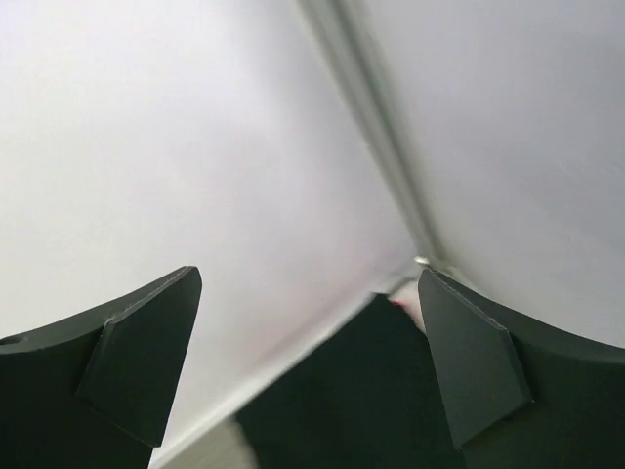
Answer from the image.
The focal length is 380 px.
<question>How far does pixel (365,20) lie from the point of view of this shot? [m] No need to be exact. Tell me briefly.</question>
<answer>Estimated at 0.26 m.</answer>
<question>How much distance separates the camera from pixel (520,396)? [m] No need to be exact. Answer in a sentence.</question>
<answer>That's 0.08 m.</answer>
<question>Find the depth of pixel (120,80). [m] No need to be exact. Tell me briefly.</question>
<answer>Somewhere near 0.25 m.</answer>
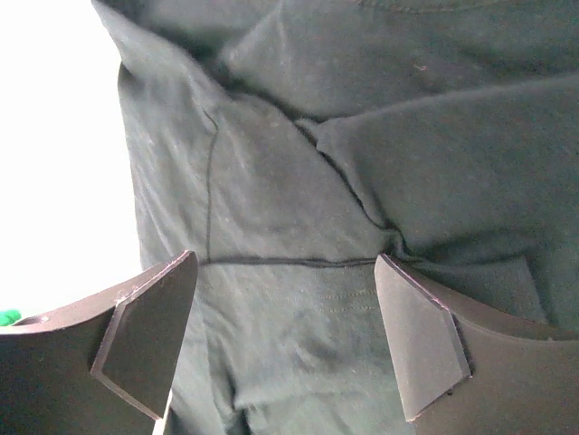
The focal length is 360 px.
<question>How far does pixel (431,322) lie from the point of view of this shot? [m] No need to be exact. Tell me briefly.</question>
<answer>Estimated at 0.09 m.</answer>
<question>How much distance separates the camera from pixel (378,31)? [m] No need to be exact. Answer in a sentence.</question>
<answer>That's 0.12 m.</answer>
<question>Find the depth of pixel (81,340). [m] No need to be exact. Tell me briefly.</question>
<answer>Somewhere near 0.07 m.</answer>
